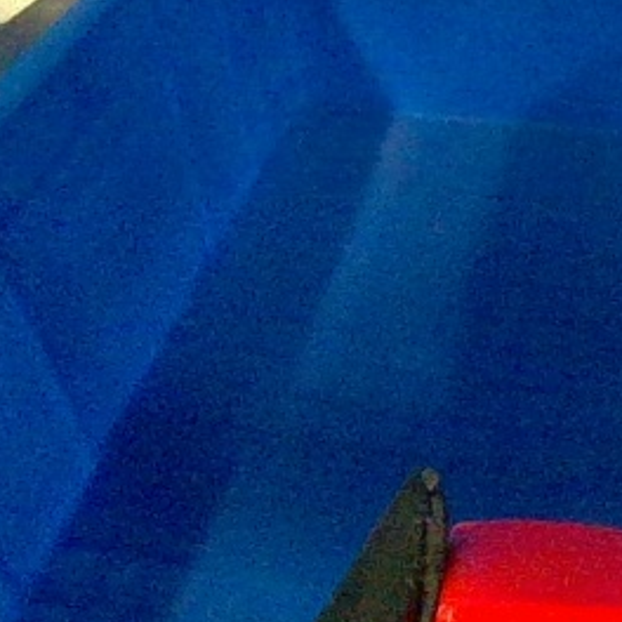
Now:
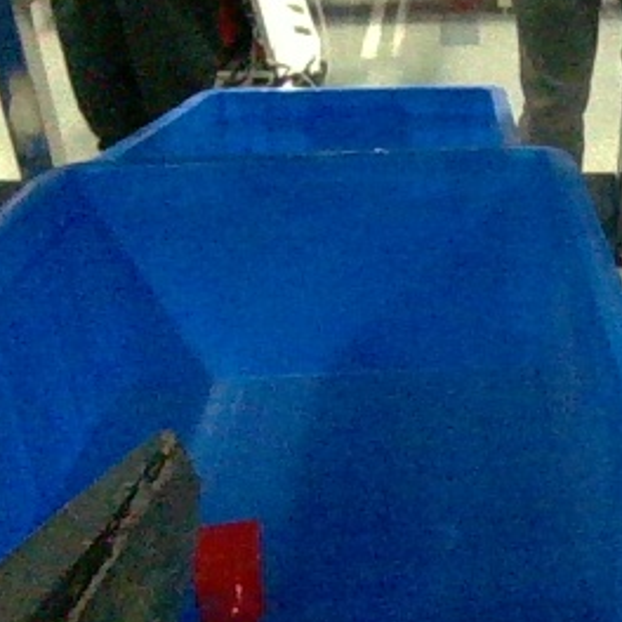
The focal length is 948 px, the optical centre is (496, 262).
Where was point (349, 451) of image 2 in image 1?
[537, 221]
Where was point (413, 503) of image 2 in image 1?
[604, 296]
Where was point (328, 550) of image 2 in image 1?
[508, 337]
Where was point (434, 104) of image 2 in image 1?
out of view
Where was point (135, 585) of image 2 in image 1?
on the gripper
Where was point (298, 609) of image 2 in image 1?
[472, 401]
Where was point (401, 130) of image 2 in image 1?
out of view
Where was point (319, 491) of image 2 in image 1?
[501, 264]
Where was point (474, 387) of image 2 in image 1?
out of view
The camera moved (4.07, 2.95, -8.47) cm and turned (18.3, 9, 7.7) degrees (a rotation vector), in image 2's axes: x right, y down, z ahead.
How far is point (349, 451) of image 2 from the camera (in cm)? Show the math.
Match in image 1: (537, 221)
Lens distortion: small
Corrected for the turn = (537, 221) rotated by (-18.3, -9, -7.7) degrees = (400, 536)
Disparity in y = 536 - 451 = 85 px
Pixels from centre = 536 - 262 = 274 px
Depth = (focal length · move down - pixels from centre · move ahead) / disparity = (948 · 2.95 - 274 · (-8.47)) / 85 = (2796.6 - (-2320.78)) / 85 = 5117.38 / 85 = 60.2 cm
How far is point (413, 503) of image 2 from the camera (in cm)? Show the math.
Match in image 1: (604, 296)
Lens distortion: small
Corrected for the turn = (604, 296) rotated by (-18.3, -9, -7.7) degrees = (481, 606)
Disparity in y = 606 - 503 = 103 px
Pixels from centre = 606 - 262 = 344 px
Depth = (focal length · move down - pixels from centre · move ahead) / disparity = (948 · 2.95 - 344 · (-8.47)) / 103 = (2796.6 - (-2913.68)) / 103 = 5710.28 / 103 = 55.4 cm
